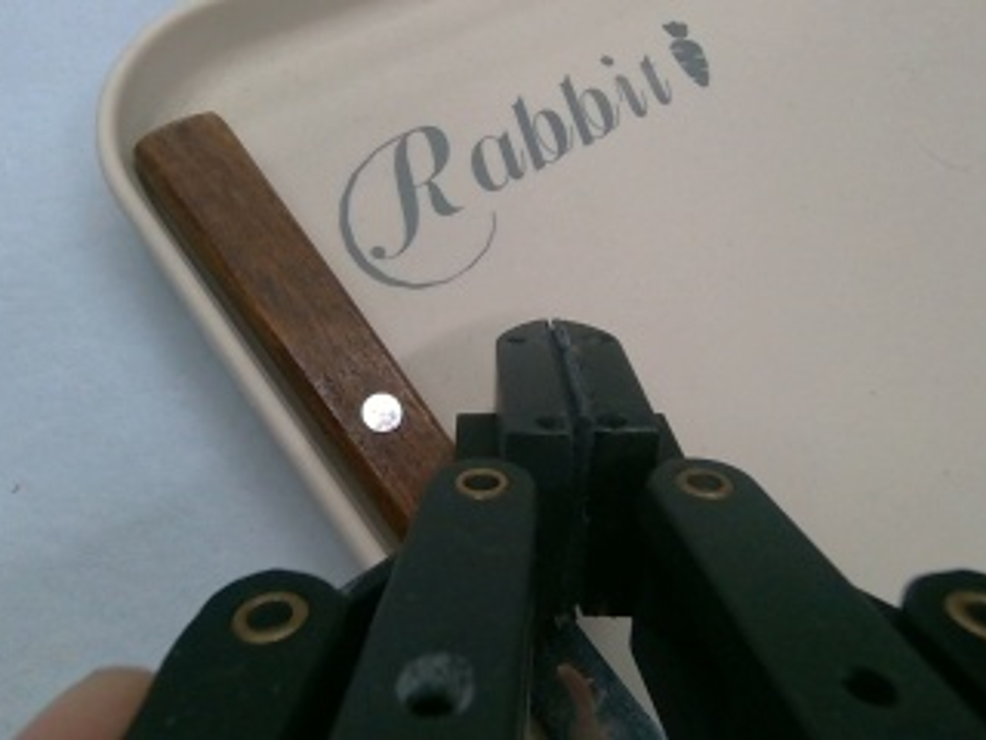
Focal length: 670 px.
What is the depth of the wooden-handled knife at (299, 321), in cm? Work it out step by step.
Physical span ≈ 1.6 cm
Opposite edges: (257, 350), (343, 291)
Apparent span = √((343 - 257)² + (350 - 291)²) = 104 px
Distance = focal length × physical span / apparent span = 670 × 1.6 / 104 = 10.3 cm
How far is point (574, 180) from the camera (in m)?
0.136
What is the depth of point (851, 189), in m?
0.149
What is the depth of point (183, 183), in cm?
10.6
